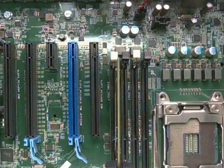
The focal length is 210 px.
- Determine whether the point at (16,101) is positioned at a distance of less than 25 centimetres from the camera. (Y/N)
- Y.
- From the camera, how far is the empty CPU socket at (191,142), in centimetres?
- 20.5 centimetres.
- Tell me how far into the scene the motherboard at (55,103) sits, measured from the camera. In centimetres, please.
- 20.2 centimetres.
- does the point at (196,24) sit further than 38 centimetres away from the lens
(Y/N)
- N.
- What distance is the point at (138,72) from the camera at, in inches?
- 8.2 inches.
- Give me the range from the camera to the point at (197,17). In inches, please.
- 8.6 inches.
